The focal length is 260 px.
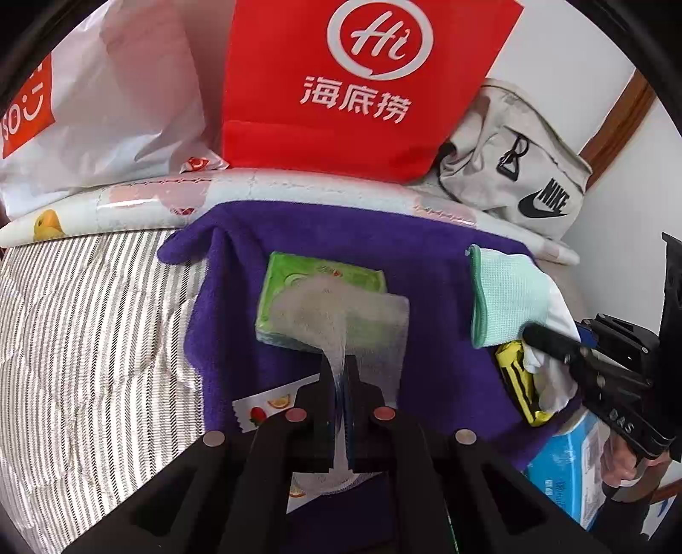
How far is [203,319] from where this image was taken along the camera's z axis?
11.8 centimetres

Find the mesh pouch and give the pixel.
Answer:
(341, 315)

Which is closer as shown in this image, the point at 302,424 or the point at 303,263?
the point at 302,424

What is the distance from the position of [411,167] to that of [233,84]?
0.200m

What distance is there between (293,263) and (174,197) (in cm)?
10.0

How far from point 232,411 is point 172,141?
0.202 meters

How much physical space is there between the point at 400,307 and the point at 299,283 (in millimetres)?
58

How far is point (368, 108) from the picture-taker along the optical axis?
0.186 meters

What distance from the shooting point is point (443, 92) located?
0.172 m

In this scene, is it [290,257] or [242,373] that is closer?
[242,373]

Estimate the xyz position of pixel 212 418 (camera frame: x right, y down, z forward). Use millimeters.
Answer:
(-56, 55, 100)

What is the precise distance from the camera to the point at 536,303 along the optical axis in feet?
0.481

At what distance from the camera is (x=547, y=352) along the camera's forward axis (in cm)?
13.0

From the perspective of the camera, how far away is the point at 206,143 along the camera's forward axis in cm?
19.6

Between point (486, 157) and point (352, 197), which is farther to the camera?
point (486, 157)

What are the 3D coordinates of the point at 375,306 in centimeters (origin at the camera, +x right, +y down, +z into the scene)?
(2.1, 0.6, 14.2)

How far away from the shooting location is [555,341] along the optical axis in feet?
0.406

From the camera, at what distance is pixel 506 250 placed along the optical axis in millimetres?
240
